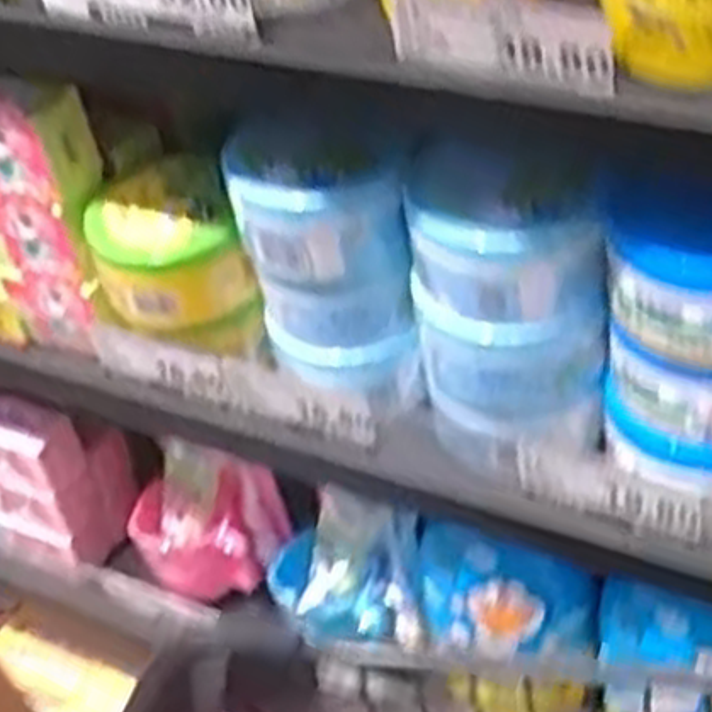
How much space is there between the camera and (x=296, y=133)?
0.579 metres

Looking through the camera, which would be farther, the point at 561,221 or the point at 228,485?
the point at 228,485

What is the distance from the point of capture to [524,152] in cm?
50.1

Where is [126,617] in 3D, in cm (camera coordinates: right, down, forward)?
(-16.8, 19.0, 96.4)

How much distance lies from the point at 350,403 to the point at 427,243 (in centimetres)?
13.0

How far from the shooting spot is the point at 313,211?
58.7 centimetres

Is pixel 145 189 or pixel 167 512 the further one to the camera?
pixel 167 512

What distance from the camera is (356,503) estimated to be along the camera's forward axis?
32.61 inches

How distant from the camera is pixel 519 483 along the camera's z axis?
2.119ft

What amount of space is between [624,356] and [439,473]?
0.136 m

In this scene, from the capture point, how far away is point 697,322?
0.523 m

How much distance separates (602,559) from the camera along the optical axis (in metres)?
0.641

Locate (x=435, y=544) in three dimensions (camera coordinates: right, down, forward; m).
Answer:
(0.046, 0.107, 0.744)

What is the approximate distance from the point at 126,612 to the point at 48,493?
0.108m

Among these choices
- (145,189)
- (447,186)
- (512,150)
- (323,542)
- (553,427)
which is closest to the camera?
(512,150)

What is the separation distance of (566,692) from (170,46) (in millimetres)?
459

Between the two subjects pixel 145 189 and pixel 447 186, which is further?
pixel 145 189

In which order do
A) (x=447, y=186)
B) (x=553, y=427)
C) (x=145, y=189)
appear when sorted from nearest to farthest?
(x=447, y=186) < (x=553, y=427) < (x=145, y=189)

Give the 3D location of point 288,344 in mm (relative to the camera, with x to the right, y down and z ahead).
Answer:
(-36, -7, 683)

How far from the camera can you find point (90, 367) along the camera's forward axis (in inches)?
30.15

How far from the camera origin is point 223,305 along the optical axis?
69.6 cm

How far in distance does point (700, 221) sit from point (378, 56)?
0.142 metres

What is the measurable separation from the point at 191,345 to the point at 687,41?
1.182ft
